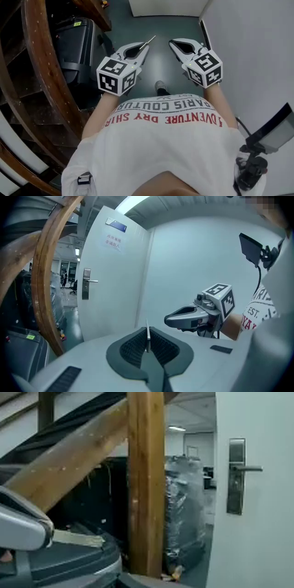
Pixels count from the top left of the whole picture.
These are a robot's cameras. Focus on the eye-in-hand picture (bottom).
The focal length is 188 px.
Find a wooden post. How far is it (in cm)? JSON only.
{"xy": [146, 414], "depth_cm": 95.1}
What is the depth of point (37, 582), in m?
0.612
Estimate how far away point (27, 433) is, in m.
1.953
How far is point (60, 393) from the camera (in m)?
2.082
